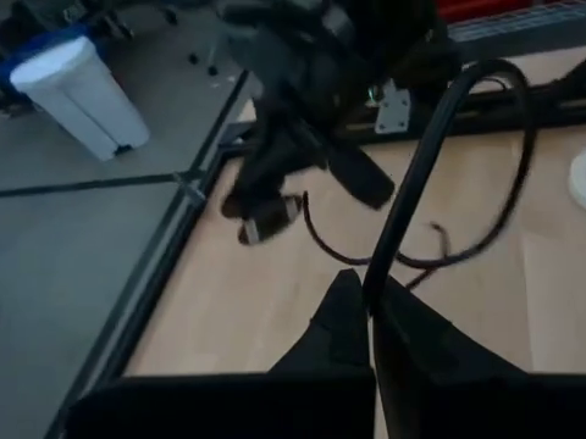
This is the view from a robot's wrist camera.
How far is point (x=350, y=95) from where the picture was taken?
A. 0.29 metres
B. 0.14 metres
A. 0.29 metres

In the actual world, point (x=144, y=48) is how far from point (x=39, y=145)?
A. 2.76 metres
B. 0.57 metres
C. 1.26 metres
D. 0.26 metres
C. 1.26 metres

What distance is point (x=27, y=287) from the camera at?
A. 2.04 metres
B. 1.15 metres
A. 2.04 metres

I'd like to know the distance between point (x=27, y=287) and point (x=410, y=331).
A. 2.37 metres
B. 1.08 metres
A. 2.37 metres

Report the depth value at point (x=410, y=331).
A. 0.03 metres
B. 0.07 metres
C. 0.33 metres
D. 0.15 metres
B. 0.07 metres

